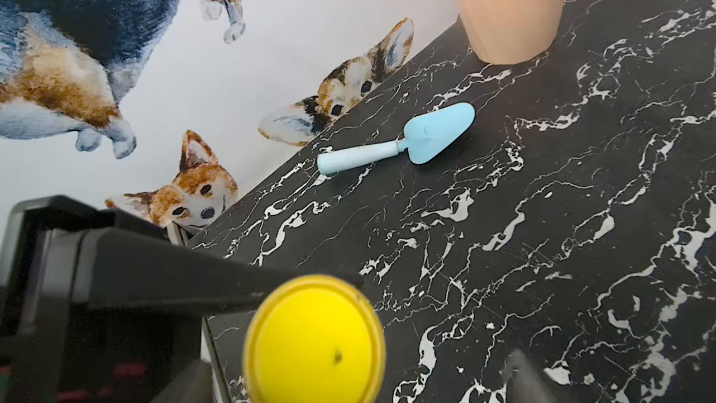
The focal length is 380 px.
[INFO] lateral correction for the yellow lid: left
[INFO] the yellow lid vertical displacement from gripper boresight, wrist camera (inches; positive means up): 0.5
